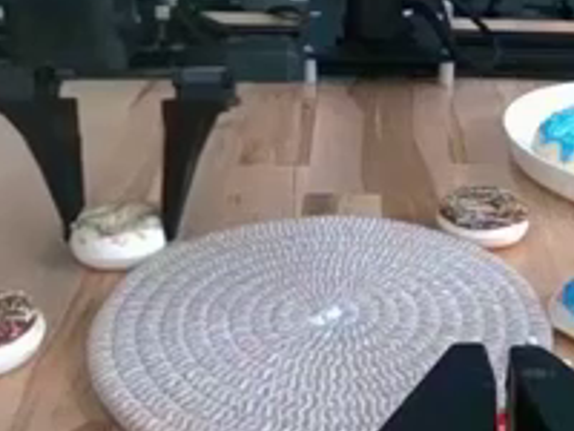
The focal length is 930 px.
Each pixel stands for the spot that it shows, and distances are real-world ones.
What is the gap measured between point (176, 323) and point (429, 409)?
1.077ft

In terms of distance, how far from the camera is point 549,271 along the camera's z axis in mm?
452

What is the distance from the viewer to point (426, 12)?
721 mm

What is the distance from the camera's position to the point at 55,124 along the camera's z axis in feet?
1.507

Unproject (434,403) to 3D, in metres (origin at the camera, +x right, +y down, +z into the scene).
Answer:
(0.014, 0.018, 0.086)

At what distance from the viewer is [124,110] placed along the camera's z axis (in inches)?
26.27

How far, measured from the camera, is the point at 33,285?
45.6cm

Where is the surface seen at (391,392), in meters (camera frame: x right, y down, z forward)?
(0.042, 0.069, 0.360)

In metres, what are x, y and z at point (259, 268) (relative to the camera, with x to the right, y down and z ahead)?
(-0.011, 0.025, 0.448)

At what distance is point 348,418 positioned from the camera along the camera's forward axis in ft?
1.141

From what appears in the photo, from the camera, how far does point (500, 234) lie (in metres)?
0.469

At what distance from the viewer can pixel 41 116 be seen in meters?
0.455

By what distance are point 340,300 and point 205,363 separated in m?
0.071

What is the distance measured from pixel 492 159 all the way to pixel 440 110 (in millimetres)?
88

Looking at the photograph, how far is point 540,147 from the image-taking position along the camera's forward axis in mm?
542

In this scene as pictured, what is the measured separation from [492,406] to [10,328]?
33.8 cm
